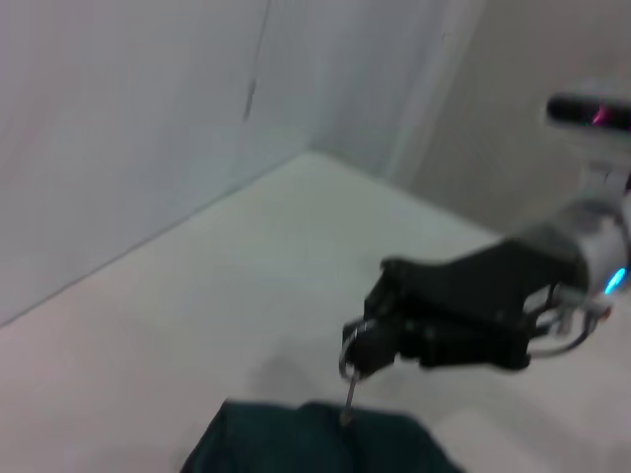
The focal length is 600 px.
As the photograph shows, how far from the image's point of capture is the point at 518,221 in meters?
1.562

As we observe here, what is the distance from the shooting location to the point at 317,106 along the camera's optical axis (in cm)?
84.4

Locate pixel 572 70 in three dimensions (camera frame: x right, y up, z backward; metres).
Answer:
(0.600, 0.386, -1.385)

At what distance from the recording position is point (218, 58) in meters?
0.554

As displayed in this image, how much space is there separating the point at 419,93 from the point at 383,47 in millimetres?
355

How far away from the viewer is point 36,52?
1.214 feet

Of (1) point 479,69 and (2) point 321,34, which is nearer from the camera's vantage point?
(2) point 321,34

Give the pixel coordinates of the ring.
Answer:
(348, 367)

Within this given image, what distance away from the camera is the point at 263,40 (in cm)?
61.1

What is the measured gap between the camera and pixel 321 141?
0.931m

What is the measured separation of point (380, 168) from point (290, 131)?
55.0cm

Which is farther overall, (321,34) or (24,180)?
(321,34)

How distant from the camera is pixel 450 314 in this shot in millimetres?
359

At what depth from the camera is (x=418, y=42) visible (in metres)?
1.107

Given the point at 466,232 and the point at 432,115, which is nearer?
the point at 466,232

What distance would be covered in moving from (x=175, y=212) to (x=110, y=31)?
25.3 cm

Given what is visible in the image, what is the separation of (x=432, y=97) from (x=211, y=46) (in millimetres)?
945

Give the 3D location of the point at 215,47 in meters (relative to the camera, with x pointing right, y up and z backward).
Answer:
(-0.084, 0.171, -0.540)
